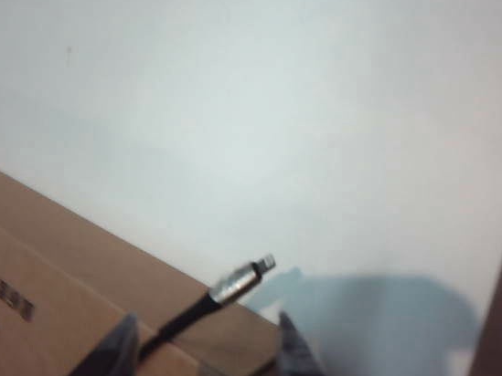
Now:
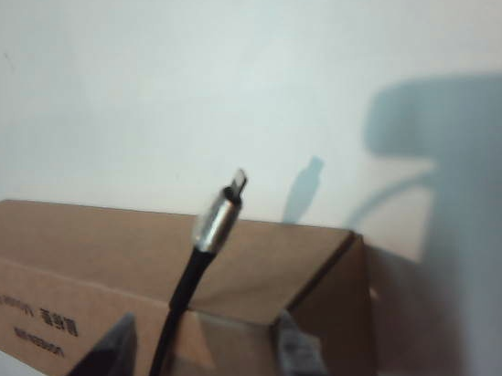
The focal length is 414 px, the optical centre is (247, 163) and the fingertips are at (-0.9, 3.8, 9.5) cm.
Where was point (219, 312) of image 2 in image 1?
[197, 356]
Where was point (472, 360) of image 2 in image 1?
out of view
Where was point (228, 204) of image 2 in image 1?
[253, 275]
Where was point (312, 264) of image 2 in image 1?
[269, 351]
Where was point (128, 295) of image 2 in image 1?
[113, 306]
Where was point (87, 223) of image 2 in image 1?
[67, 223]
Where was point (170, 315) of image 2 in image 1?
[152, 339]
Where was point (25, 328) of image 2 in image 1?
out of view
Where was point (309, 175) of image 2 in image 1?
[284, 280]
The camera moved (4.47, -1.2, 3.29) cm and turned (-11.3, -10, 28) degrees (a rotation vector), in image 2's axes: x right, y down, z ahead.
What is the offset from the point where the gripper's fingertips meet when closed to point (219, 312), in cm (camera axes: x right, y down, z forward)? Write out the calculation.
In image 1: (197, 356)
Lens distortion: small
Corrected for the turn = (197, 356) rotated by (11.3, 10, -28) degrees = (340, 252)
Parallax in x = 340 − 219 = 121 px
Pixels from centre = 340 − 247 = 93 px
Depth = (focal length × move right − pixels from centre × move ahead) / parallax = (414 × 4.47 − 93 × 3.29) / 121 = (1850.58 − 305.97) / 121 = 1544.61 / 121 = 12.8 cm
Right of the camera = (x − centre x) × depth / focal length = (219 − 247) × 12.8 / 414 = -0.9 cm
Down from the camera = (y − centre y) × depth / focal length = (312 − 163) × 12.8 / 414 = 4.6 cm
From the fingertips = (right, down, depth) − fingertips = (-0.9, 4.6, 12.8) − (-0.9, 3.8, 9.5) = (0.0, 0.8, 3.3) cm
Between the fingers? no
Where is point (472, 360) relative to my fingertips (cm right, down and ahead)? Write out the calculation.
In image 1: out of view, so can't triangulate
Depth ≈ 15.4 cm
Right of the camera = (x − centre x) × depth / focal length = (472 − 247) × 15.4 / 414 = 8.4 cm
Down from the camera = (y − centre y) × depth / focal length = (360 − 163) × 15.4 / 414 = 7.3 cm
From the fingertips = (right, down, depth) − fingertips = (8.4, 7.3, 15.4) − (-0.9, 3.8, 9.5) = (9.3, 3.5, 5.9) cm
Between the fingers? no
